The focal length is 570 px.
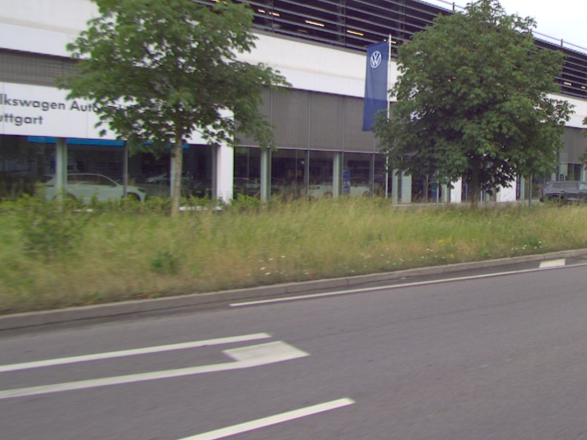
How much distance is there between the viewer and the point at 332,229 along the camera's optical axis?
35.9 ft

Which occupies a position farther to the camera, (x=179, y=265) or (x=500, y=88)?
(x=500, y=88)

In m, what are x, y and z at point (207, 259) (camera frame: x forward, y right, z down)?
(8.77, -1.23, 0.54)

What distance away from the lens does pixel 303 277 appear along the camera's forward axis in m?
8.65

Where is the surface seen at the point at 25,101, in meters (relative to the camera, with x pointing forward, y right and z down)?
(22.62, -9.76, -4.25)

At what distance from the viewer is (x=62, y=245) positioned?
8616 mm

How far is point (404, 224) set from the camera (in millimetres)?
12600

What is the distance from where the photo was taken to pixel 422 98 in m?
16.9

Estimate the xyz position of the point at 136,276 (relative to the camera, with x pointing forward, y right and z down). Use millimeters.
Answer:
(7964, -2014, 704)

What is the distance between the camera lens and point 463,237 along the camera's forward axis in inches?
464

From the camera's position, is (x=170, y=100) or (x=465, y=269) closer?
(x=465, y=269)

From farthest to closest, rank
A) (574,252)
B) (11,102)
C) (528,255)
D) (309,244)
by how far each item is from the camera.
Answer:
1. (11,102)
2. (574,252)
3. (528,255)
4. (309,244)

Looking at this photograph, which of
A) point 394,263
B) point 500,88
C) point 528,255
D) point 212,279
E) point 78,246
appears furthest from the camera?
point 500,88

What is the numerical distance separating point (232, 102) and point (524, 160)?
349 inches

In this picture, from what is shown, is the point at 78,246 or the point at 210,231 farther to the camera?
the point at 210,231

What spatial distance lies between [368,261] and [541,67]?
11090 millimetres

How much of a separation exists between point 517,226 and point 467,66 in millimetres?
5493

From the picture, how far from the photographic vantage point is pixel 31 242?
28.6ft

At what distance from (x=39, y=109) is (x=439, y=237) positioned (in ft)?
56.6

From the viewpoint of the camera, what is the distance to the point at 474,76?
16.1 meters

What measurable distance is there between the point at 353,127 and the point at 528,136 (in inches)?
626

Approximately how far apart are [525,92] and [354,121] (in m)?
16.4

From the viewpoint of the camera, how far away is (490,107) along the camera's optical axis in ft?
54.5
